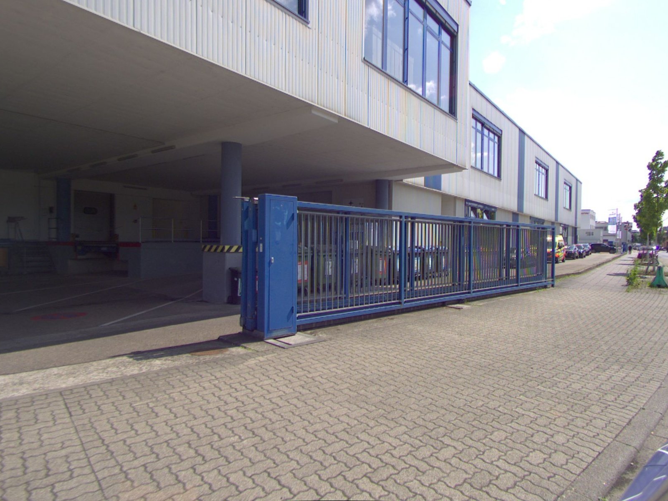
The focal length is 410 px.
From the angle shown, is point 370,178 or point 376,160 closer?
point 376,160

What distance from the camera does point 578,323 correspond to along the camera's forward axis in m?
7.85

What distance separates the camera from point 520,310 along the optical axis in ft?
29.8

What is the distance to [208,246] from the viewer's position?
11236 millimetres

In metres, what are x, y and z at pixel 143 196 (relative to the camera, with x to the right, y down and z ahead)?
(-10.74, -2.94, 23.48)

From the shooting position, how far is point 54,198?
1998cm

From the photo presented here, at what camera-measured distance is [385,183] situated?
17532mm

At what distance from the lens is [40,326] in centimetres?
774

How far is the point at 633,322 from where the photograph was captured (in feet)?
26.8

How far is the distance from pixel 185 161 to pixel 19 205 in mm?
9443

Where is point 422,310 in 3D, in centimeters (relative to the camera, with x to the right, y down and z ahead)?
(191, 124, 888)

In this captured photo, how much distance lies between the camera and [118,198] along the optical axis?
2240cm

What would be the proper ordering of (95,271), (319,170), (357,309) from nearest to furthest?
(357,309) < (319,170) < (95,271)

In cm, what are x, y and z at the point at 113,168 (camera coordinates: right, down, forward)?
(-832, -299, 1570)

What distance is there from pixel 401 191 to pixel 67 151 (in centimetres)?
1278

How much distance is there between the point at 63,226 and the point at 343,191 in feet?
41.7

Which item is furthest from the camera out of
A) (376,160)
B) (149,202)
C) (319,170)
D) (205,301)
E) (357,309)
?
(149,202)

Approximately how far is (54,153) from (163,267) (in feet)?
18.2

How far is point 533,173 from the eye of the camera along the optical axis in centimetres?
3639

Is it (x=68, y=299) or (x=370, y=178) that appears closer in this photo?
(x=68, y=299)

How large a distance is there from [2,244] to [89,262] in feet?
10.3

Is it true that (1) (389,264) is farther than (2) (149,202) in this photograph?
No

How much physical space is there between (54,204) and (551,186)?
140ft
